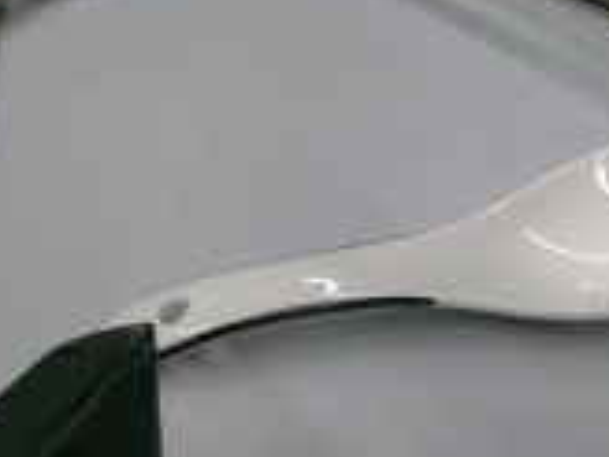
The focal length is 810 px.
[INFO] the white ceramic spoon at (525, 247) depth: 15.2 centimeters.
[INFO] the surface at (421, 180) depth (from camera): 18.6 centimeters.
[INFO] nearer item, the surface at (551, 321) vs the surface at (547, 20): The surface at (551, 321).
